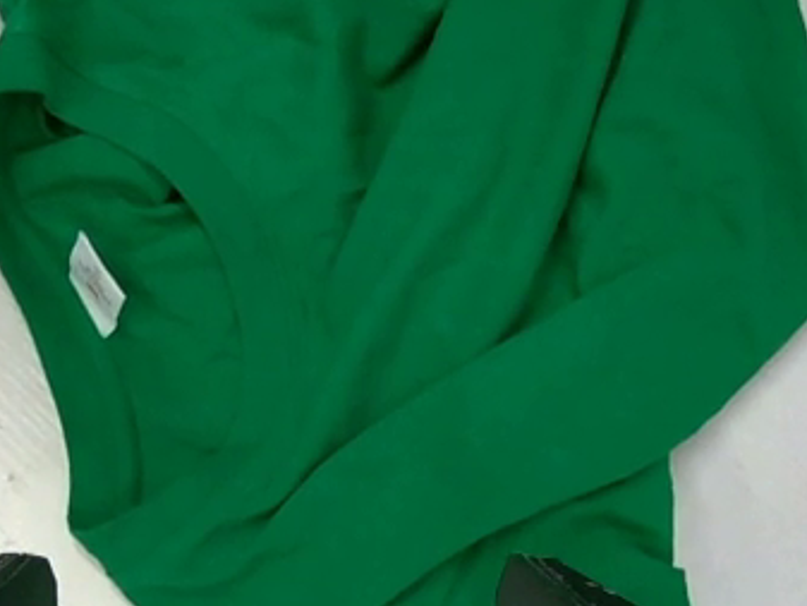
I need to know whether the cloth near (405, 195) is less than 100 millimetres from the hand's fingertips. Reply YES or NO. NO
How far would my fingertips travel in a straight line to get to the white label? [mm] 234
